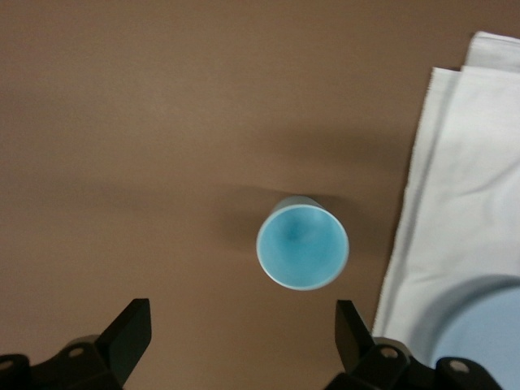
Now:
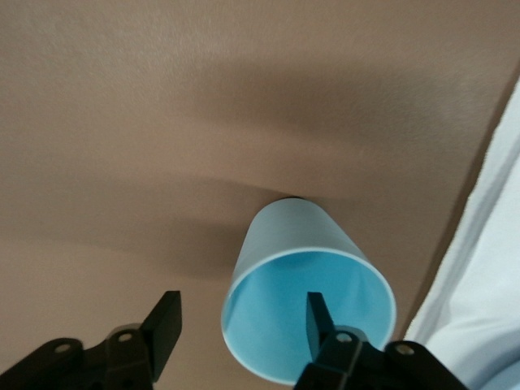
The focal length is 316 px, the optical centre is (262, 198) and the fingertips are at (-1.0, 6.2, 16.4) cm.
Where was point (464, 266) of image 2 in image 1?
[412, 237]
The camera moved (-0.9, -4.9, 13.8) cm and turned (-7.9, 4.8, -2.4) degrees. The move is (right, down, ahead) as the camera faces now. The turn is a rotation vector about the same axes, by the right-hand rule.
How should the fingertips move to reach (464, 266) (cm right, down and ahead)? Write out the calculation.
In image 1: (412, 237)
Lens distortion: small
Without the rotation = (412, 237) rotated by (7.9, -4.8, 2.4) degrees = (379, 198)
Disparity in x = 379 − 464 = -85 px
Pixels from centre = 379 − 262 = 117 px
Depth = (focal length × move right − pixels from centre × move ahead) ÷ disparity = (316 × (-0.9) − 117 × 13.8) ÷ (-85) = (-284.4 − 1614.6) ÷ (-85) = -1899 ÷ (-85) = 22.3 cm
Right of the camera ≈ 14.4 cm
Down from the camera ≈ 4.9 cm
From the fingertips = (right, down, depth) − fingertips = (14.4, 4.9, 22.3) − (-1.0, 6.2, 16.4) = (15.4, -1.3, 5.9) cm
Between the fingers? no
